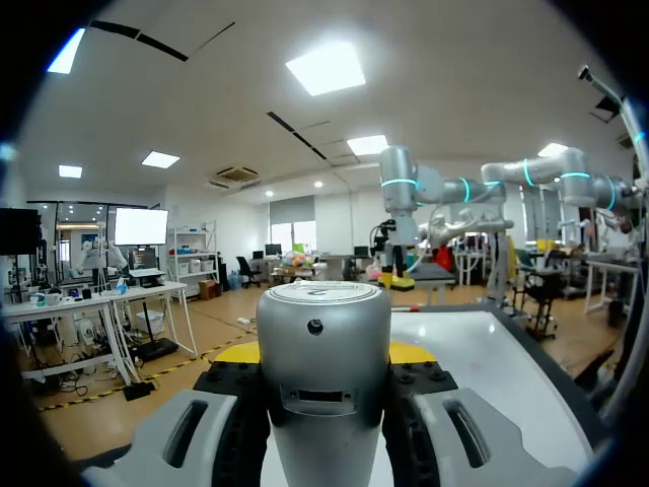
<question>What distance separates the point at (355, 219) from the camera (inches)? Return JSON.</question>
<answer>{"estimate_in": 198.3}</answer>
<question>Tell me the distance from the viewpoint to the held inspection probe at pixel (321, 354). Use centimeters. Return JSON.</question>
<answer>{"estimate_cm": 6.4}</answer>
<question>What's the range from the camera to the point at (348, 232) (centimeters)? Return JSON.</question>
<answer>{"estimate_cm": 509.7}</answer>
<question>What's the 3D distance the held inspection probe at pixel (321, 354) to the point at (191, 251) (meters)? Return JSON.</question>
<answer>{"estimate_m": 4.771}</answer>
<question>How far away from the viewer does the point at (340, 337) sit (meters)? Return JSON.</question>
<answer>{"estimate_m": 0.065}</answer>
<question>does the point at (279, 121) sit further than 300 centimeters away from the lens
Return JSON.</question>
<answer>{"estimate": false}</answer>
